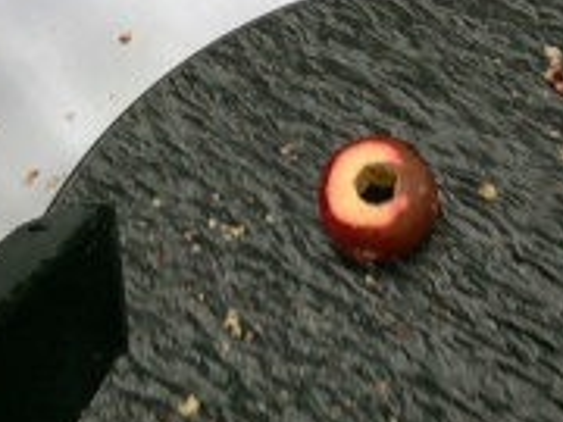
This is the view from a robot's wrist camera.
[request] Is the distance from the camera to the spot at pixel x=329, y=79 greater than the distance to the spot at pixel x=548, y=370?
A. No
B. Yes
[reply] B
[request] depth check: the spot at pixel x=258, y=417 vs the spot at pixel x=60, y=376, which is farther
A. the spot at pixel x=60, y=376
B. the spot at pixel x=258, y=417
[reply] B
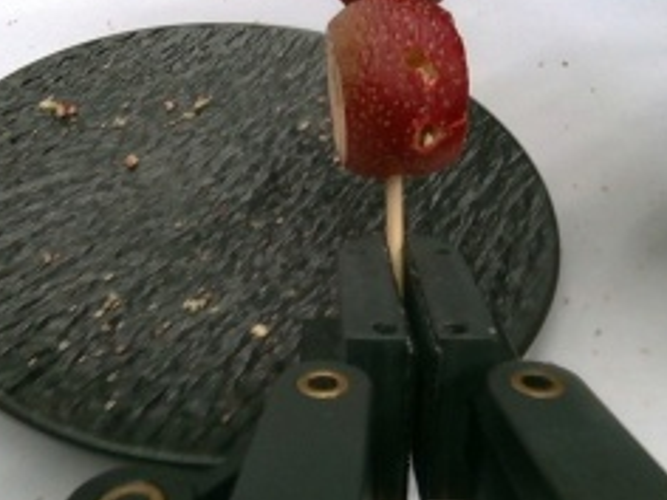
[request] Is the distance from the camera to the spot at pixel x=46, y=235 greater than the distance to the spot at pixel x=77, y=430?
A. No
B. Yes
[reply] B
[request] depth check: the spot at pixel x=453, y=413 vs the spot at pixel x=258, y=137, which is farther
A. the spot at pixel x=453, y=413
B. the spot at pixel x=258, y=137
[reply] B
